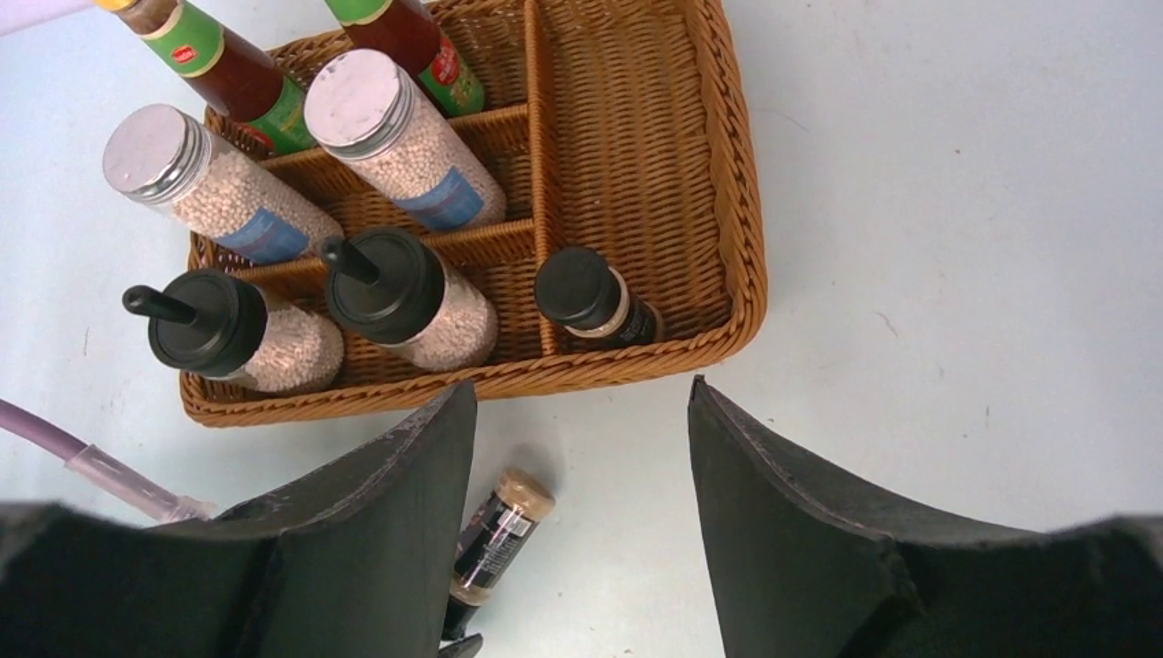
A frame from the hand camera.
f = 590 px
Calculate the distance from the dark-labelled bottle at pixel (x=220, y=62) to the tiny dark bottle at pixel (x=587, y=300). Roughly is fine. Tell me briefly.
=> approx 29 cm
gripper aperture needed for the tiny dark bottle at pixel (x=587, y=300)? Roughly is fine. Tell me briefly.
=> Somewhere near 4 cm.
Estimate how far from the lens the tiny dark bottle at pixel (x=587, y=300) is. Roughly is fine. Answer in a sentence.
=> It's about 29 cm away.
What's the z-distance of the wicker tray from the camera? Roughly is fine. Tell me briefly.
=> 43 cm or so.
